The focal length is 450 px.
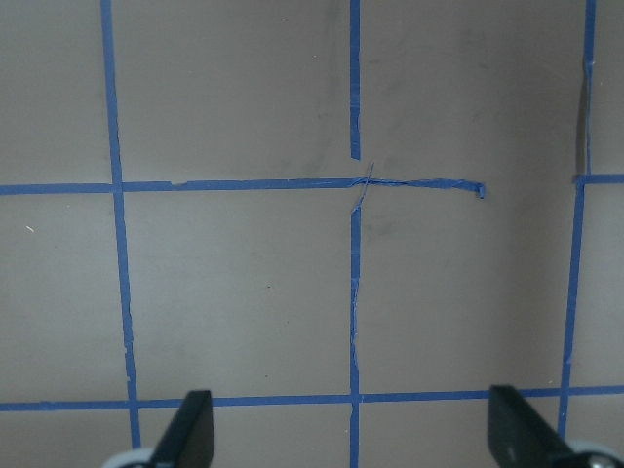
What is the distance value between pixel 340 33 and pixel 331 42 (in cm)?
1.3

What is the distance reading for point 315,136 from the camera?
47.1cm

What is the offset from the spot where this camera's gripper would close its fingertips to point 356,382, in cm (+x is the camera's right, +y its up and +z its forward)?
(3.6, -11.1, 35.4)

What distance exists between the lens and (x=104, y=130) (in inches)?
18.21

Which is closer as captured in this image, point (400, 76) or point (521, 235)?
point (400, 76)

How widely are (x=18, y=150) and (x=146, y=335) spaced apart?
0.767ft

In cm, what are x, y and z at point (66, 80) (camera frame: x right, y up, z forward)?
(-24.8, 15.4, 45.3)

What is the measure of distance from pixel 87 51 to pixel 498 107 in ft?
1.38

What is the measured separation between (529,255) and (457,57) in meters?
0.23

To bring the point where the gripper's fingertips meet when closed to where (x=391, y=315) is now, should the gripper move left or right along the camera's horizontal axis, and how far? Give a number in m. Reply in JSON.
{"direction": "right", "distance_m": 0.074}

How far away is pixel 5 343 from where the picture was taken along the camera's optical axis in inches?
19.59

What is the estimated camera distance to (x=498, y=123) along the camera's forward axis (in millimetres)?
474

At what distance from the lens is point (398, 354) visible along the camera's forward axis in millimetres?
510

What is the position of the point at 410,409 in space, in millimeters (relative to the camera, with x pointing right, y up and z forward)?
(111, -201, 521)

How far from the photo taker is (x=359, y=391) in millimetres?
516

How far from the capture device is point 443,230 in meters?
0.49

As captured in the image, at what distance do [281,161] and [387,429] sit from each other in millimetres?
328

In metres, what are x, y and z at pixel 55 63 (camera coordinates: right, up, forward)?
(-0.258, 0.170, 0.450)

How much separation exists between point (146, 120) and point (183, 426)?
0.40 meters

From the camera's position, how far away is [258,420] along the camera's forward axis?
1.699 ft

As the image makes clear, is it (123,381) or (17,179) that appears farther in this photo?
(123,381)

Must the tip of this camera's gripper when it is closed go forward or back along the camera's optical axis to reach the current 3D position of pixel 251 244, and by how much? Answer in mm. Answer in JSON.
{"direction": "forward", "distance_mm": 327}

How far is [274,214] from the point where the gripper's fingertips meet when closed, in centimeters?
33.6

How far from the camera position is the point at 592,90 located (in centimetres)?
47.1

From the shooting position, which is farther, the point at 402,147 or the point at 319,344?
the point at 319,344
